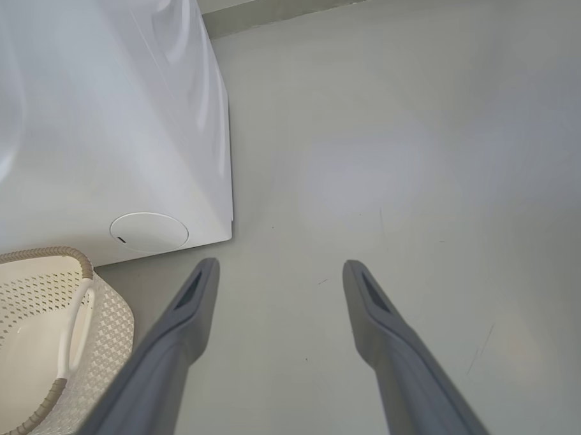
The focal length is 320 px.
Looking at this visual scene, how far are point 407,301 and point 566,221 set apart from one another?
0.252 metres

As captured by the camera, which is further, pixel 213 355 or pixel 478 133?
pixel 478 133

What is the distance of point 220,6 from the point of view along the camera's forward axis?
0.831 m

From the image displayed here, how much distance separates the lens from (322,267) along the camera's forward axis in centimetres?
45.8

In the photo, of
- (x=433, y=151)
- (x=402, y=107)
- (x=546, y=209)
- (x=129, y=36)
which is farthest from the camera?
(x=402, y=107)

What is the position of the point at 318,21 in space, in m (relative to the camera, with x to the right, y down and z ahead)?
(0.080, -0.553, 0.874)

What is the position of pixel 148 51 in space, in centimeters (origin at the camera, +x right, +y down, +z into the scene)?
(-13.6, -15.9, 28.8)

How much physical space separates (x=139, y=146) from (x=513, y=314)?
47.0cm

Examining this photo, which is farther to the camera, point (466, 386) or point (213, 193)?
point (213, 193)

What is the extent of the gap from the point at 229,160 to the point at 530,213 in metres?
0.479

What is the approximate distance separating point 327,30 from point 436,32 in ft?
0.888

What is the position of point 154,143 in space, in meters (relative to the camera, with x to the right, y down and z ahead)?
(-0.142, -0.077, 0.317)

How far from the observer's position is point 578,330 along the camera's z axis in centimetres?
36.3

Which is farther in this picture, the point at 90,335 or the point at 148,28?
the point at 90,335

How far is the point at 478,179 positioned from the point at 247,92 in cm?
51.8

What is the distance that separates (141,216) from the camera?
41.0 centimetres

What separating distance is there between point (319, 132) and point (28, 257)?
1.697 ft

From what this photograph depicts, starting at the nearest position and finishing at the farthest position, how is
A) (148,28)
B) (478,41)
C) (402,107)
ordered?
(148,28)
(402,107)
(478,41)

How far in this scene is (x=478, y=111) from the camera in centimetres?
58.4

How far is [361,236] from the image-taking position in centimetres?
47.7

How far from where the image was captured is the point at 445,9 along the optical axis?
0.799 m

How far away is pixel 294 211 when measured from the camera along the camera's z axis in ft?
1.721

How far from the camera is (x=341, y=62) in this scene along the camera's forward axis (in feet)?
2.424
